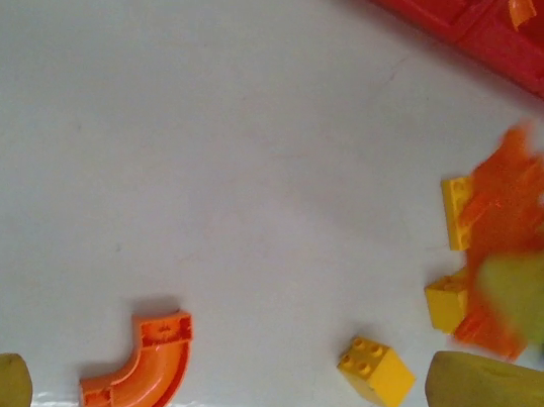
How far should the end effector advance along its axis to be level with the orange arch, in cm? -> Roughly 9.5 cm
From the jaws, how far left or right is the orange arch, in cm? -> Left: 4.9 cm
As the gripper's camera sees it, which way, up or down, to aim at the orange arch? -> Down
